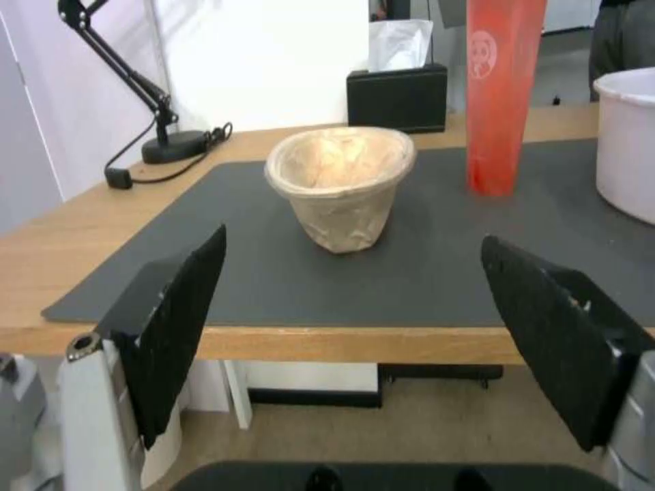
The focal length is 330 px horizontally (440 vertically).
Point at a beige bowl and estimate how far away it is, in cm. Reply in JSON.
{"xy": [338, 191], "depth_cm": 25.2}
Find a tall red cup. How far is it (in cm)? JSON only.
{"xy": [503, 28], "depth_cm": 32.9}
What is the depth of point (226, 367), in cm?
110.1
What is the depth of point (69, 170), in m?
0.95
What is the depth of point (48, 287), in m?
0.34
